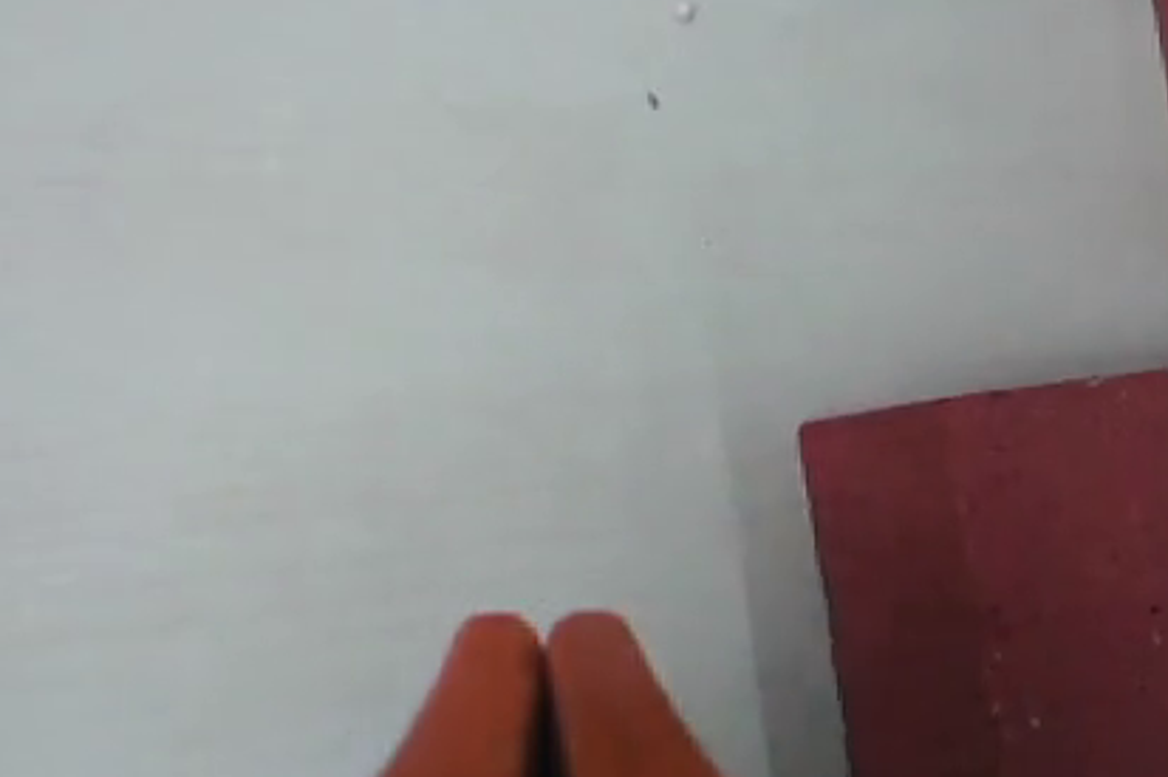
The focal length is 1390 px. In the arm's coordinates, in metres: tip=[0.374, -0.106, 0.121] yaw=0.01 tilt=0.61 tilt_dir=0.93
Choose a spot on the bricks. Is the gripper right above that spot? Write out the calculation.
Bricks: pixel (1126, 704)
Going straight down, the gripper lands at: (239, 618)
Gap right in the image ≈ 0.141 m
Gap up in the image ≈ -0.014 m
Image right, in the arm's axes = (cos(yaw), sin(yaw)) = (cos(0.01), sin(0.01)) = (1.000, 0.010)
Image up, in the arm's axes = (-sin(yaw), cos(yaw)) = (-0.010, 1.000)
Move = gap right · image right + gap up · image up = 0.141 · (1.000, 0.010) + (-0.014) · (-0.010, 1.000) = (0.141, -0.013) m
Target = tip + move = (0.374, -0.106) + (0.141, -0.013) = (0.515, -0.119) m
Distance to move = √(0.141² + (-0.013)²) = 0.142 m
Lined up (within 0.02 m)? 0.142 ≥ 0.02, so no
